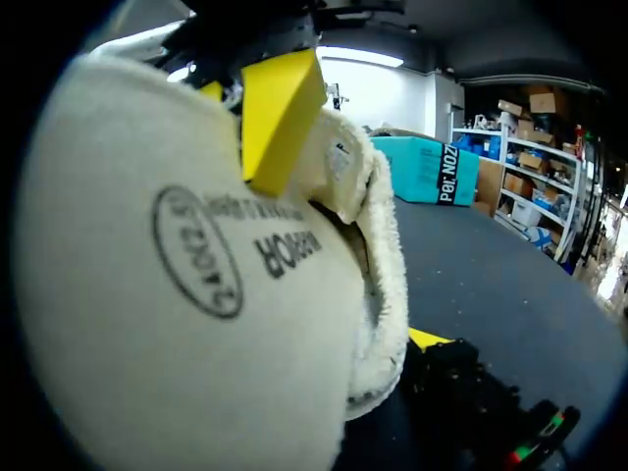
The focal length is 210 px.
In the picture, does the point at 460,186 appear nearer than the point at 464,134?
Yes

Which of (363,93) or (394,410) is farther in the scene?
(363,93)

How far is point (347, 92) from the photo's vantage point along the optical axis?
2533 mm

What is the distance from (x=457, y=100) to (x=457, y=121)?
0.498m

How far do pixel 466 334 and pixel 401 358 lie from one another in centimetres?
9.5

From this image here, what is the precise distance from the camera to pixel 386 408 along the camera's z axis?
73 millimetres

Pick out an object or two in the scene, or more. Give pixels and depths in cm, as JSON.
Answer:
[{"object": "teal shoebox", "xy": [432, 172], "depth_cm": 38.8}]

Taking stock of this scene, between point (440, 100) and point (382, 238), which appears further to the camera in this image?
point (440, 100)

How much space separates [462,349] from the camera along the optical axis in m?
0.061

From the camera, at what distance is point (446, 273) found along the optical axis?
18.8 centimetres

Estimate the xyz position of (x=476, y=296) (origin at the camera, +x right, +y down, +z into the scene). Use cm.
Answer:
(14.0, 4.3, 15.3)

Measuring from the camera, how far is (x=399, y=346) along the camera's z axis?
66 millimetres

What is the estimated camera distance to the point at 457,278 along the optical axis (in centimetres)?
17.9

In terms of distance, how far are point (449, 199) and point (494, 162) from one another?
2.097 m

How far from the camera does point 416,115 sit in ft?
9.303

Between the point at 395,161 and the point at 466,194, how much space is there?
209 millimetres

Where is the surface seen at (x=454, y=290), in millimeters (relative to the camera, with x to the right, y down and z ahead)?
(118, 37, 162)

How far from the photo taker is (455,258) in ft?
0.703
